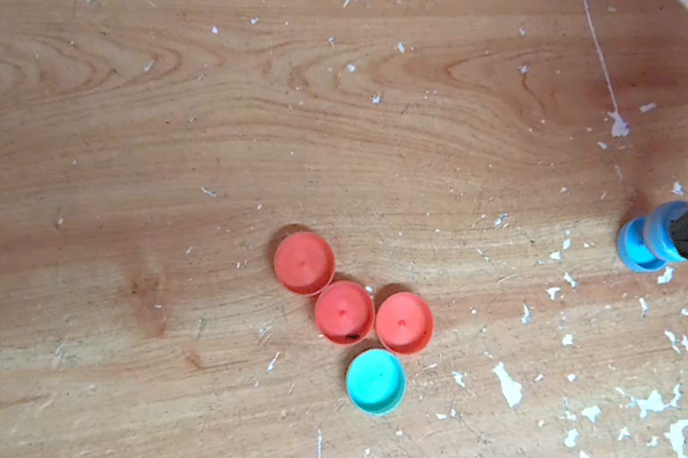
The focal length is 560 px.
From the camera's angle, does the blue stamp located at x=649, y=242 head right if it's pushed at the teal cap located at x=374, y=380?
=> no
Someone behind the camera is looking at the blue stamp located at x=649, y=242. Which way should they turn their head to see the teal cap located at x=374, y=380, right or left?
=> left
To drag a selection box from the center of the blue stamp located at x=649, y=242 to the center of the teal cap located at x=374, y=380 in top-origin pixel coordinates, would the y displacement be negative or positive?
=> positive
